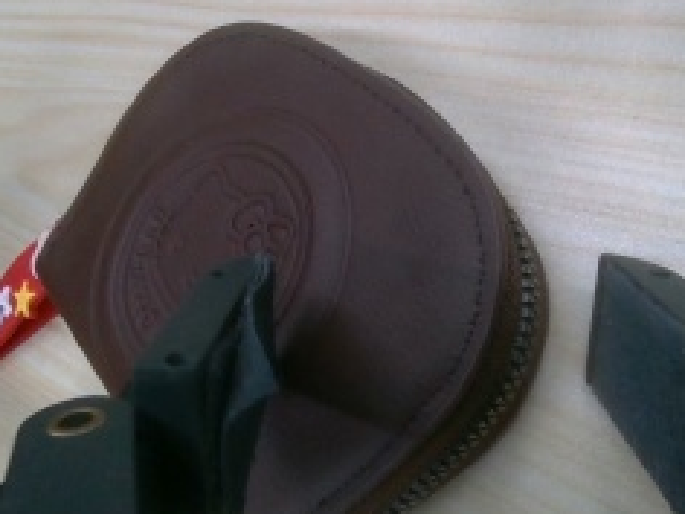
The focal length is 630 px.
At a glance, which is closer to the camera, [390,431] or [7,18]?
[390,431]

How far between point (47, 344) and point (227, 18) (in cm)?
10.8

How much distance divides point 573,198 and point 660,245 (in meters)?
0.02

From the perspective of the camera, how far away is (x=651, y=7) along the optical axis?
0.398 ft

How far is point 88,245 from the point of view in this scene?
148 mm

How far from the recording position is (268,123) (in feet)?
0.42

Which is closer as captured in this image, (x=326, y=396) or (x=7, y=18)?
(x=326, y=396)

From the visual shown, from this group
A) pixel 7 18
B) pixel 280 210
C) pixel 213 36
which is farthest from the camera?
pixel 7 18

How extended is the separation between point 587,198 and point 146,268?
0.09 meters

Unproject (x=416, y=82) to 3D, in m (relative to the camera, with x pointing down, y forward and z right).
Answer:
(-0.040, 0.146, 0.017)

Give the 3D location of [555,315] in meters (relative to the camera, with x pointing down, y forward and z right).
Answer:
(0.011, 0.115, 0.040)

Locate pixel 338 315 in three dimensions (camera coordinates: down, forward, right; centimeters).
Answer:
(1.0, 10.7, -0.1)

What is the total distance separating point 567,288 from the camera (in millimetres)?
115

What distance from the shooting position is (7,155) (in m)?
0.23

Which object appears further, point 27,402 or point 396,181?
point 27,402

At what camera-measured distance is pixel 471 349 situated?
0.10 meters

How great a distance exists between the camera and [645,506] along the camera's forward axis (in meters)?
0.10

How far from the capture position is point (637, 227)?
11.2 cm

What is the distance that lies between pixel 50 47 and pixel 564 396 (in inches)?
8.44

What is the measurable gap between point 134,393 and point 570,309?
79 millimetres

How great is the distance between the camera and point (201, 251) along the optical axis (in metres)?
0.13

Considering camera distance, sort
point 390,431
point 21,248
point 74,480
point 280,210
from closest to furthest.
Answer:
point 74,480
point 390,431
point 280,210
point 21,248

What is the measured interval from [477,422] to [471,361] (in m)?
0.01
